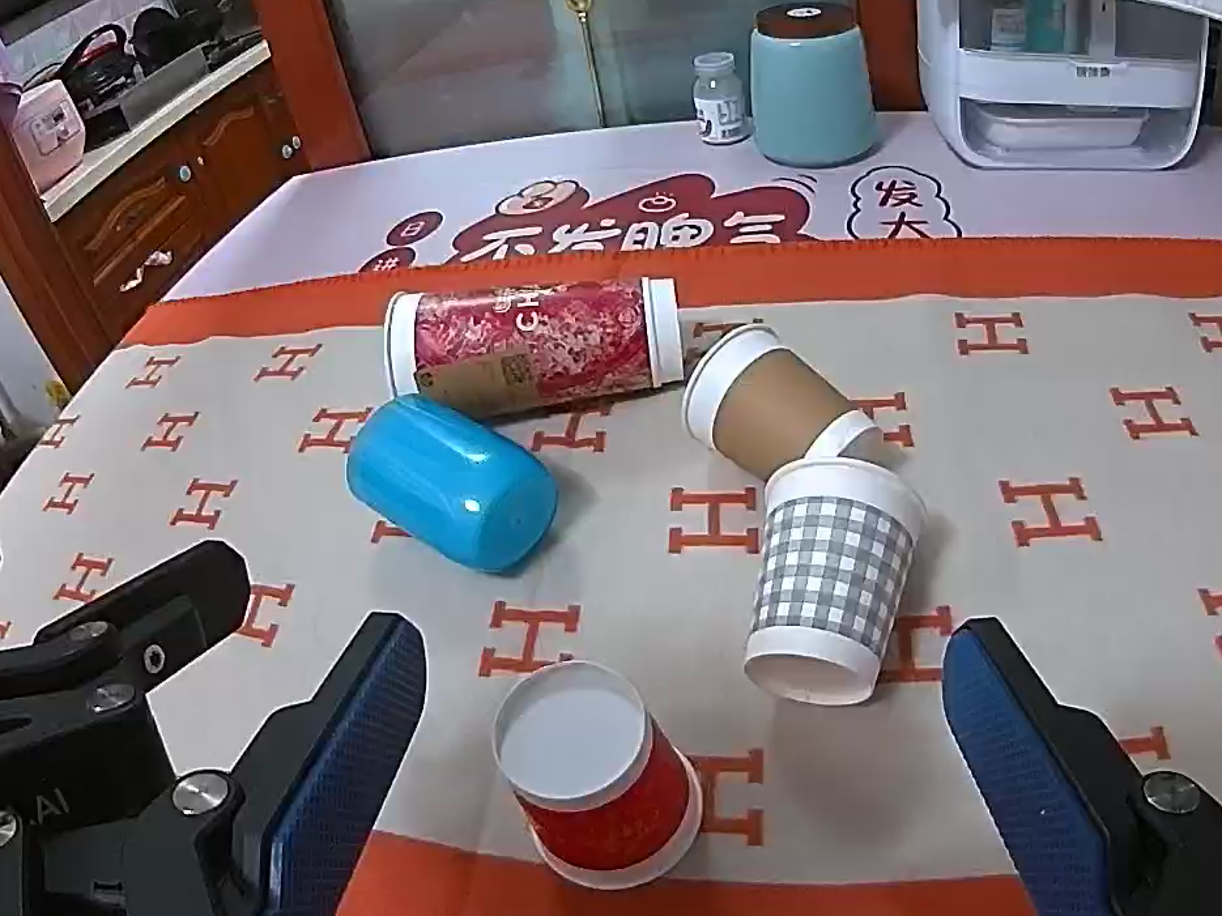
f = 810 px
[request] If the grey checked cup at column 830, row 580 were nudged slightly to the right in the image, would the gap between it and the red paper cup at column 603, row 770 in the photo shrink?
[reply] No
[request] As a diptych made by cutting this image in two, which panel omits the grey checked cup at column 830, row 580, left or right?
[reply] Left
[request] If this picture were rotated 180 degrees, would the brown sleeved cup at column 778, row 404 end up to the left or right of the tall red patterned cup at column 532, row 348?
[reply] Left
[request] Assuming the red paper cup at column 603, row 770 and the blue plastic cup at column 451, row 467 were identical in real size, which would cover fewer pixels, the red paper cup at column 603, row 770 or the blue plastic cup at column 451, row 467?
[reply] The blue plastic cup
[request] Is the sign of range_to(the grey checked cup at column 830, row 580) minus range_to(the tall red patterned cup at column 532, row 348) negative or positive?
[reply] Negative
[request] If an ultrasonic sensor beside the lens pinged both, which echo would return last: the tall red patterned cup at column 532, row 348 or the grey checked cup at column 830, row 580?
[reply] The tall red patterned cup
